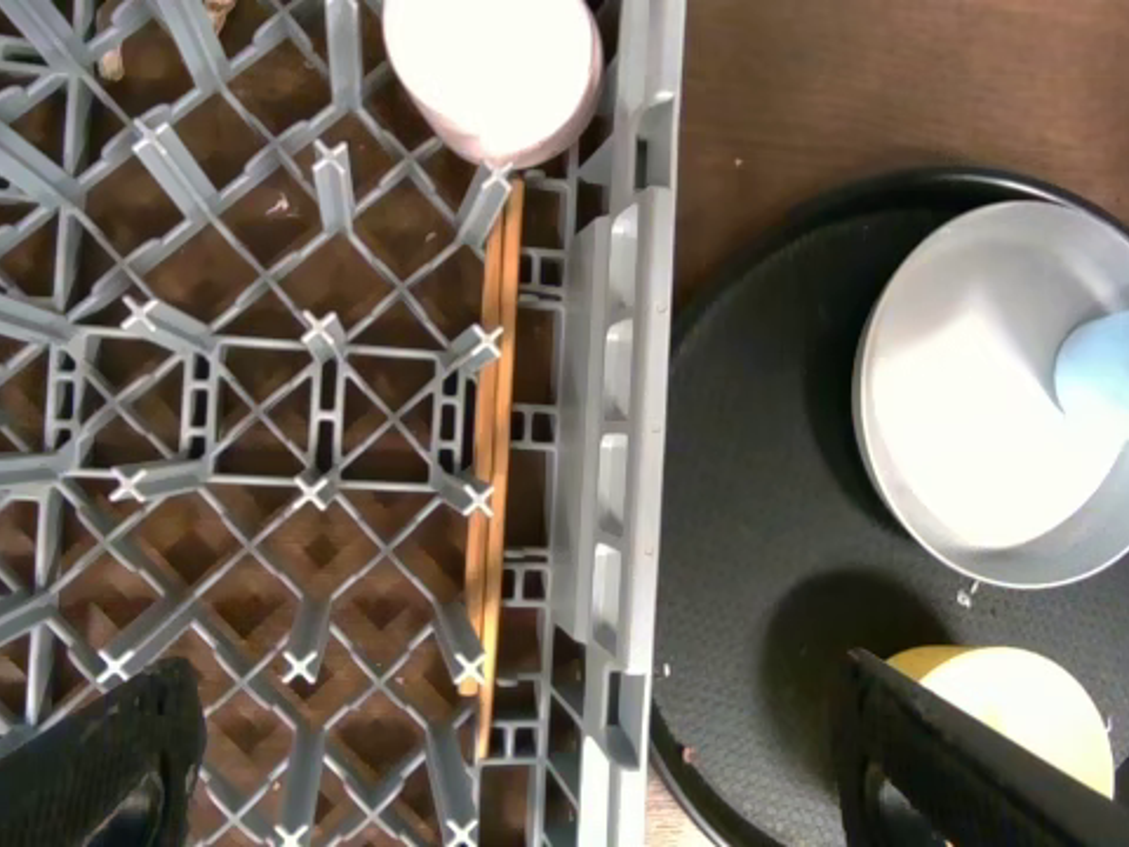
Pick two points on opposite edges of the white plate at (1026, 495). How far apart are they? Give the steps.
Real size: about 18.6 cm
Opposite edges: (995, 204), (1035, 586)
Size in the image = sqrt((1035 - 995)^2 + (586 - 204)^2) = 384 px
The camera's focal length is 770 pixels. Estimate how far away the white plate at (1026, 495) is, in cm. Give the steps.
Distance = focal length * real size / size in the image = 770 * 18.6 / 384 = 37.3 cm
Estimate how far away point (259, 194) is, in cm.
31.8
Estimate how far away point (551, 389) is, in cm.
33.3
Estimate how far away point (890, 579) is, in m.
0.375
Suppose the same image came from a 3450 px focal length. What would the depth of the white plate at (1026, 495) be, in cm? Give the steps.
Distance = focal length * real size / size in the image = 3450 * 18.6 / 384 = 167.1 cm
